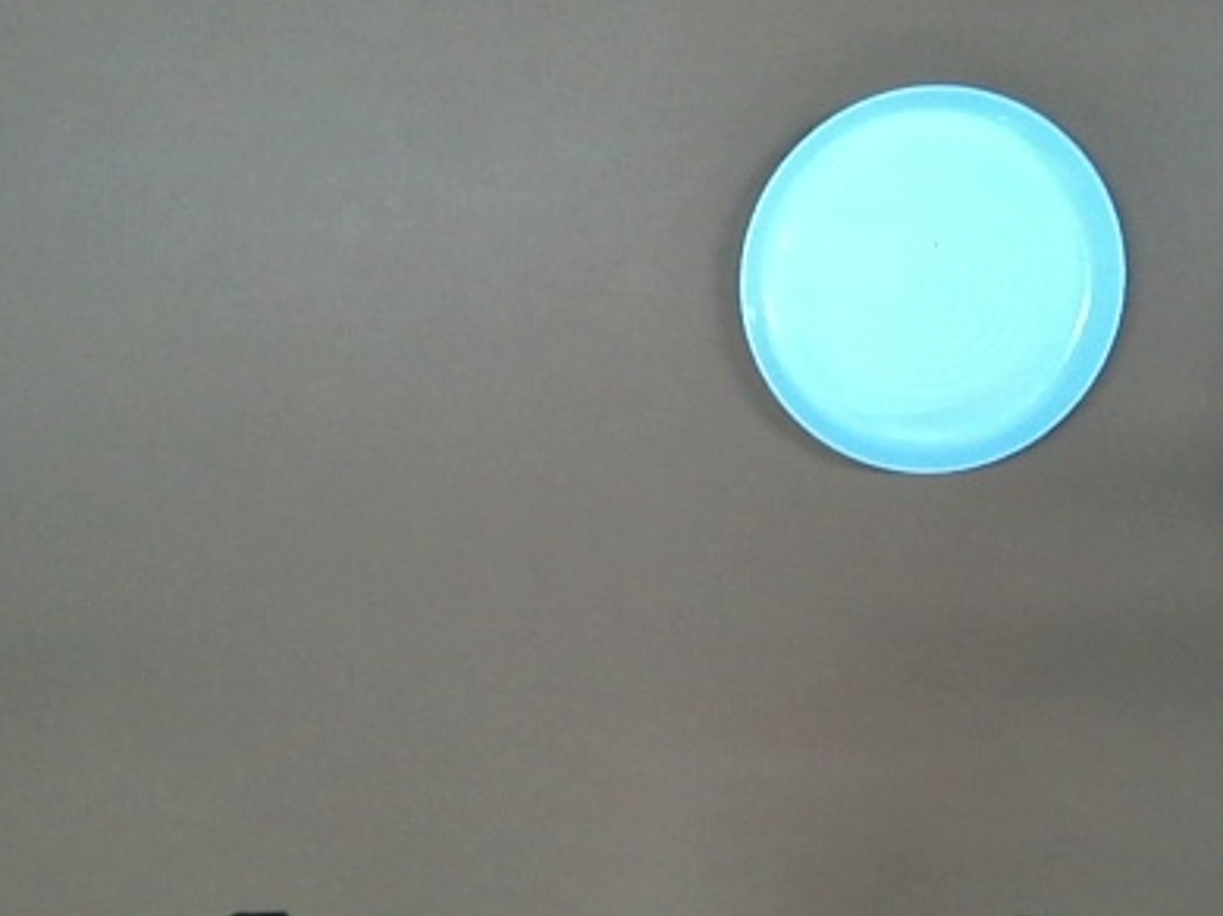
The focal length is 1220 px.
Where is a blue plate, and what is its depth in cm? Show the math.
Location: (929, 277)
Endpoints: (932, 86), (932, 472)
Apparent size = 472 - 86 = 386 px
Actual size ≈ 18.6 cm
Distance = focal length × actual size / apparent size = 1220 × 18.6 / 386 = 58.8 cm
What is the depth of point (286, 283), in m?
0.63
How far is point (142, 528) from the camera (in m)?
0.66
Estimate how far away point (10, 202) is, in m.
0.63
